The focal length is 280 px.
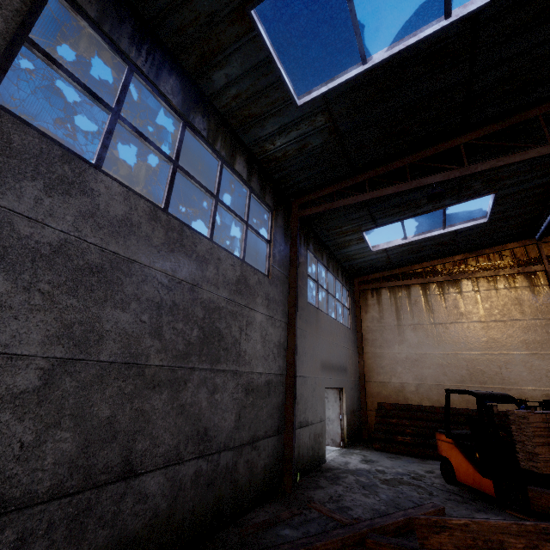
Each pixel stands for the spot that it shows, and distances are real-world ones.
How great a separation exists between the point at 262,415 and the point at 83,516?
3596 millimetres

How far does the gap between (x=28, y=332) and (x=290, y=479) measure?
20.1 feet

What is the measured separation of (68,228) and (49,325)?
43.2 inches

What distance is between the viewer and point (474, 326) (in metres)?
12.2

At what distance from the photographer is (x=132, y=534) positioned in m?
3.32

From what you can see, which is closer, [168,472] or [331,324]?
[168,472]

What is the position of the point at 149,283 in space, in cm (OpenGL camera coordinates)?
(-182, -12, -398)

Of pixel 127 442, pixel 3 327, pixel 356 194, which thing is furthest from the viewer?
pixel 356 194

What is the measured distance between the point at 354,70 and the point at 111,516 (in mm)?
8052

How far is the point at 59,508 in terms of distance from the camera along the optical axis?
9.02 ft

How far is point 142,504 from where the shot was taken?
3.47m

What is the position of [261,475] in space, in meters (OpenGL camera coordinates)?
(-0.28, -4.16, -5.70)

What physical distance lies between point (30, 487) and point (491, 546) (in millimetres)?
4334

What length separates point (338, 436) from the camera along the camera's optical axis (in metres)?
10.9

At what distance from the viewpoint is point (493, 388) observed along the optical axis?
36.9 feet

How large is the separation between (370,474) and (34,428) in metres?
8.28

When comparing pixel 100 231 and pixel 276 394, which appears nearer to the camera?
pixel 100 231

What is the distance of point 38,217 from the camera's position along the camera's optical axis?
291cm

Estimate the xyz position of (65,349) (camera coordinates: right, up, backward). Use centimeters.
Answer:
(-226, -80, -297)

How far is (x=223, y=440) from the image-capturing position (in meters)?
4.86

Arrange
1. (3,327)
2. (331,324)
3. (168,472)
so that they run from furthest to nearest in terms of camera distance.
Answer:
(331,324)
(168,472)
(3,327)

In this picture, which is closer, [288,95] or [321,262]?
[288,95]

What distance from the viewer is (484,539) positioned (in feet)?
8.48
